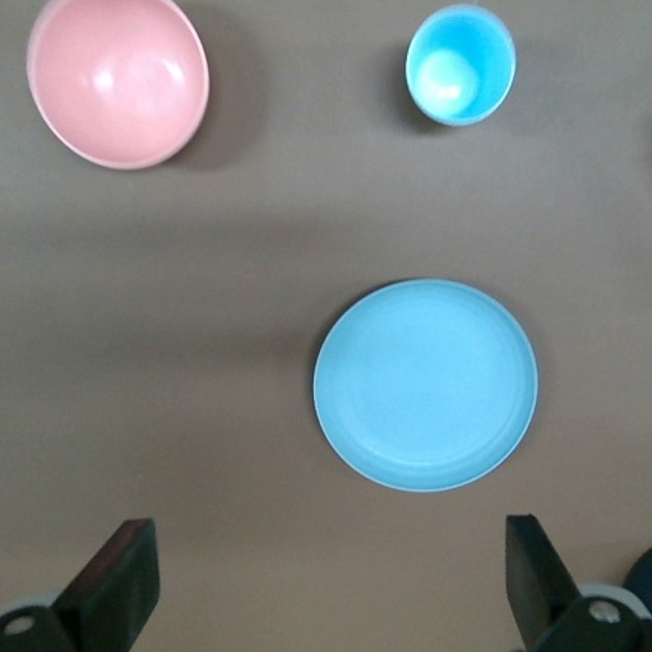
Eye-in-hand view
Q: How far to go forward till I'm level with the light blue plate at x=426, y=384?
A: 38.5 centimetres
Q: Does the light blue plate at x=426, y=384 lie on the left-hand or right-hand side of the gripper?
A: right
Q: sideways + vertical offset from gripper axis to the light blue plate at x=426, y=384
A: right 6.4 centimetres / down 5.6 centimetres
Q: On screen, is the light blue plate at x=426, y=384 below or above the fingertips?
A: above
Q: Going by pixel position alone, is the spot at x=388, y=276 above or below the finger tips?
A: above
